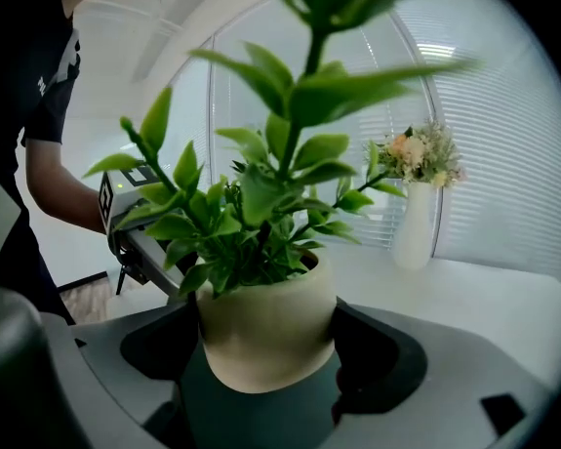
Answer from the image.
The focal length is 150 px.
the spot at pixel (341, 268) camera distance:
368mm
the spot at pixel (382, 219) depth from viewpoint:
480mm
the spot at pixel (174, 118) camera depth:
981mm
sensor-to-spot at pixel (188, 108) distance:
855mm
